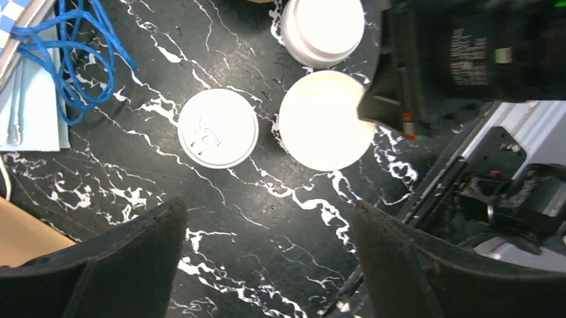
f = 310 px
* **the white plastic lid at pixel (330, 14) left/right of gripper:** Right
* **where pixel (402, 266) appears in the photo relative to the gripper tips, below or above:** Below
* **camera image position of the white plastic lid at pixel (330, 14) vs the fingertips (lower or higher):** Higher
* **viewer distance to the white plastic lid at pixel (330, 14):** 0.327 metres
